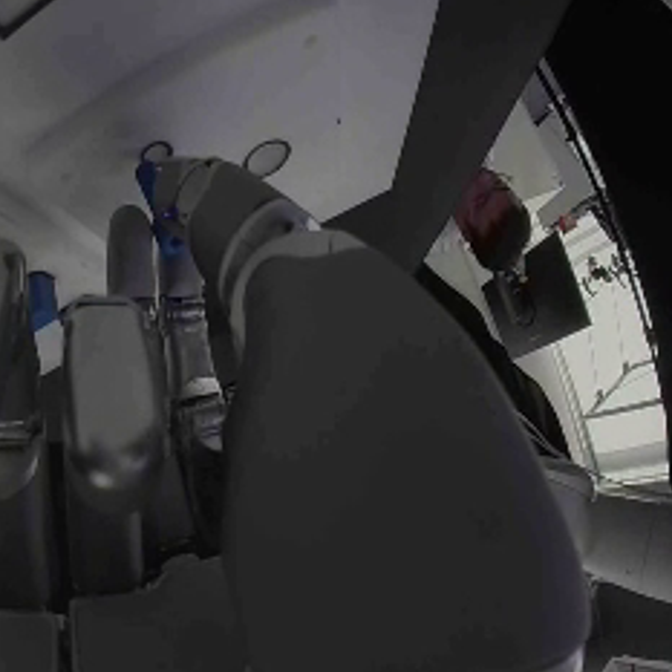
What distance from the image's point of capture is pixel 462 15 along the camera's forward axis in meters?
0.146

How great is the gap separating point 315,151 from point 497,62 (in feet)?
0.384

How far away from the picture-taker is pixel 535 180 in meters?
1.593

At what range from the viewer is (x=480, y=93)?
21.4 centimetres

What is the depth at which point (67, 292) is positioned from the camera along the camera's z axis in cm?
16.2

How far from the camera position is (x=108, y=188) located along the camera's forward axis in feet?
0.404

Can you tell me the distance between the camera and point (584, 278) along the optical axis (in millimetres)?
3209

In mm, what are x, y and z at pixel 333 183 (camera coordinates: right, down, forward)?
(0, -70, 217)

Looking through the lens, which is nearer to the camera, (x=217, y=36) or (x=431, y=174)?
(x=217, y=36)

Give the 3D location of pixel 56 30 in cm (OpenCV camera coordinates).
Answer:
(-6.9, -6.4, 6.9)

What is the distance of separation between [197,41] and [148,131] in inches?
1.21

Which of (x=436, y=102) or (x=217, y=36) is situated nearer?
(x=217, y=36)

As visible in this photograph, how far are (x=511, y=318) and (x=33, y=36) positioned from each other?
1.986 meters

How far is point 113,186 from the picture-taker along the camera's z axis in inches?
4.85

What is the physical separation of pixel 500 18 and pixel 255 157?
0.436ft

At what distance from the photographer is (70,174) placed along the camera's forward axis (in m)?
0.106

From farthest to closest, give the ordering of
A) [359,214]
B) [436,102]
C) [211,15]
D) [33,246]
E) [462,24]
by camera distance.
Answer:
[359,214]
[436,102]
[462,24]
[33,246]
[211,15]

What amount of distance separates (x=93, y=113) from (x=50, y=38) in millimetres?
26

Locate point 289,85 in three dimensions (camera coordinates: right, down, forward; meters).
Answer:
(-0.015, -0.073, 0.130)

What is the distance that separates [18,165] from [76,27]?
4.7 cm

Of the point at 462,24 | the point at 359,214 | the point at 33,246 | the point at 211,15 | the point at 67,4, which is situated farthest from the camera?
the point at 359,214

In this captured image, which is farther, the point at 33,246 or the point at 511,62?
the point at 511,62

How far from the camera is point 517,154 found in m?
1.583
